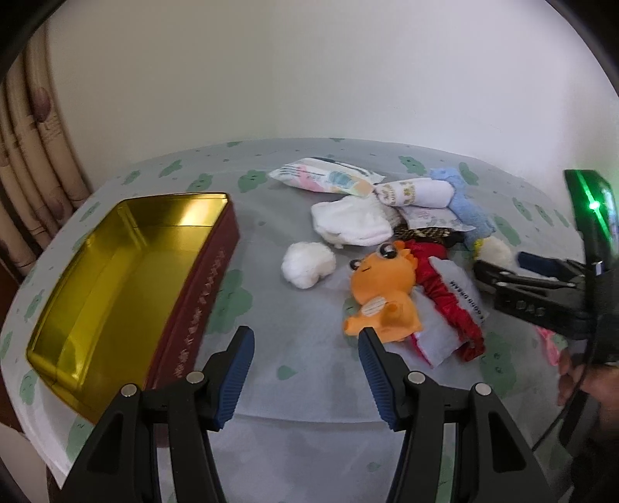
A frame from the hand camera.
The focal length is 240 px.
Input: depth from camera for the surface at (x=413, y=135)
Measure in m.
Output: Approx. 0.39 m.
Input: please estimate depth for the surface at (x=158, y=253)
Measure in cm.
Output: Approx. 24 cm.
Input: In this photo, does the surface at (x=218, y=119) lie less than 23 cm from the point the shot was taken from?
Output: No.
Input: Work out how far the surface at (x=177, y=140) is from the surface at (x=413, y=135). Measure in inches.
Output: Approx. 20 in.
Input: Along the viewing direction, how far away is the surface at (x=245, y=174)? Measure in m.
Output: Approx. 0.35 m.
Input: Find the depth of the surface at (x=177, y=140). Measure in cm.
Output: Approx. 44 cm.
